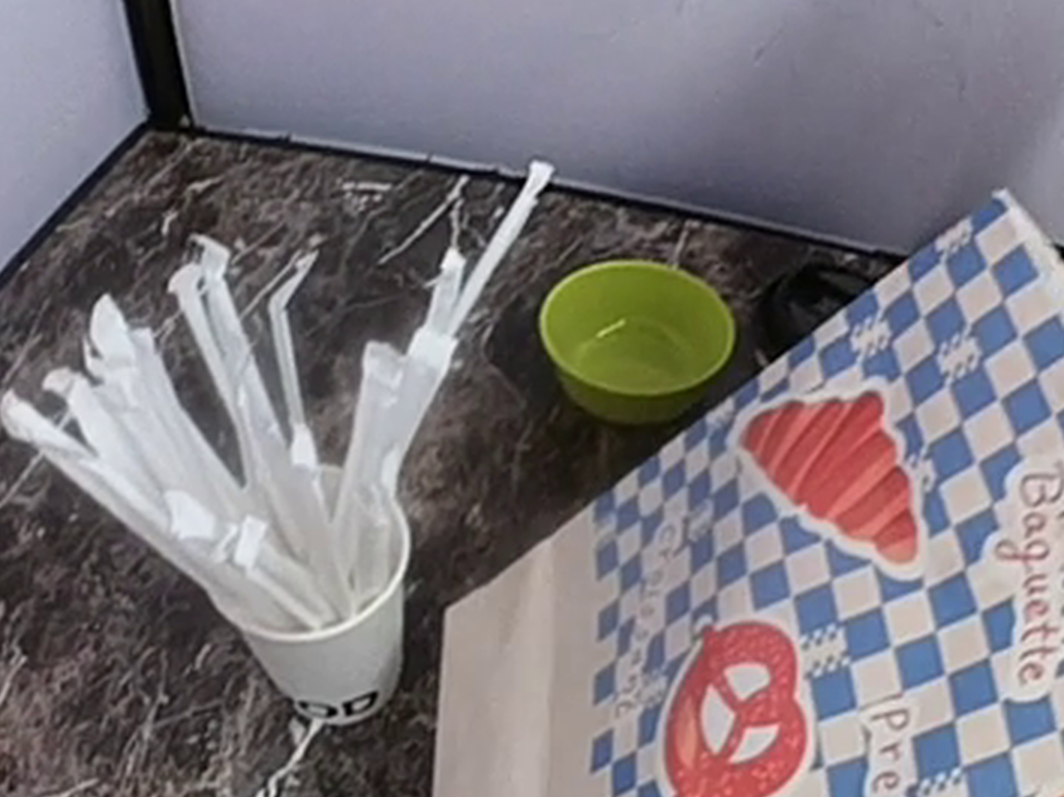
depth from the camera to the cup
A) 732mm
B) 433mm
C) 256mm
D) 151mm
B)
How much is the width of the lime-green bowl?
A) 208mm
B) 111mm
B)
